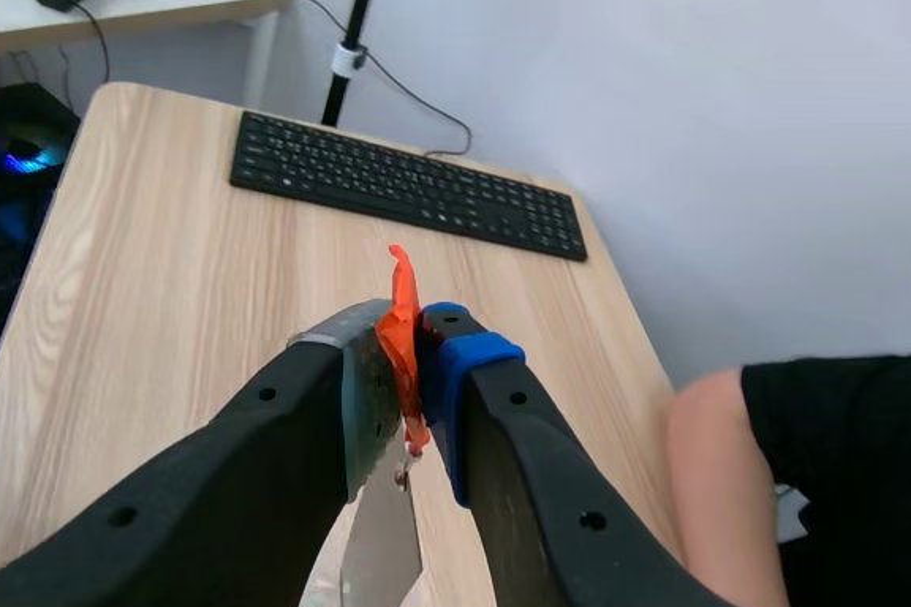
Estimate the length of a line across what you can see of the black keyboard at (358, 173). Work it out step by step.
Real span ~ 40.9 cm
Edge pixels: (237, 147), (578, 223)
Span in pixels = sqrt((578 - 237)**2 + (223 - 147)**2) = 349 px
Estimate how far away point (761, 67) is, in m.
0.687
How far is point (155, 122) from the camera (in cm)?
62.7
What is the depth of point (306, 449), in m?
0.091
